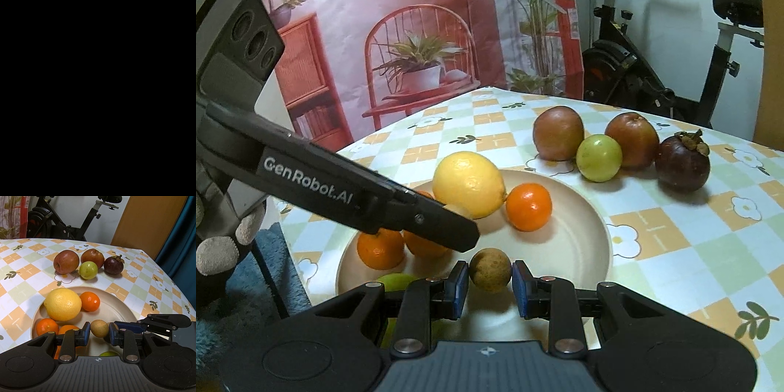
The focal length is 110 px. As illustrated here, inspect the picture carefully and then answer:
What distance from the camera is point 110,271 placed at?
1.026 feet

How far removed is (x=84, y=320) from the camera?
202 mm

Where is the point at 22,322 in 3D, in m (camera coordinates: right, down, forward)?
(-0.134, 0.049, 0.164)

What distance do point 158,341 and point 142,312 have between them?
0.648 ft

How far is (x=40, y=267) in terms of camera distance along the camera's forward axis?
27.2 cm

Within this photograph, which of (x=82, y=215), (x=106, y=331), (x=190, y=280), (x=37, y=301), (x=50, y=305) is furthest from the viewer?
(x=82, y=215)

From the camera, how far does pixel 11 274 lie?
0.737ft

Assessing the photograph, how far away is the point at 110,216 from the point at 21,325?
120.9 cm

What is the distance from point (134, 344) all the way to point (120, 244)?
673mm

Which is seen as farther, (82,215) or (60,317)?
(82,215)

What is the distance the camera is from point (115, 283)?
1.013 ft

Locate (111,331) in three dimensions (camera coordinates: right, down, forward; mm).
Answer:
(14, 39, 111)

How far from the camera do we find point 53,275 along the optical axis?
0.264m

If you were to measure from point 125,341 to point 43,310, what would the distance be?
149mm

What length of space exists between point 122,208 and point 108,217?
17.5 centimetres

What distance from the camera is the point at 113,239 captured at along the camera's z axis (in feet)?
2.092

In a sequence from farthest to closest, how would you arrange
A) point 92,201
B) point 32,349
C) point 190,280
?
1. point 92,201
2. point 190,280
3. point 32,349

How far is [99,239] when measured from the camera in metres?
1.164

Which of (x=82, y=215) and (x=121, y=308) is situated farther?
(x=82, y=215)

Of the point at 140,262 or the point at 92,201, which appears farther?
the point at 92,201

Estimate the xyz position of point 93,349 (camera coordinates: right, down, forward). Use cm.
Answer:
(-0.7, 9.0, 16.7)

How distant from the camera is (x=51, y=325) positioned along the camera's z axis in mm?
146

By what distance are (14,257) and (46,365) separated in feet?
1.182
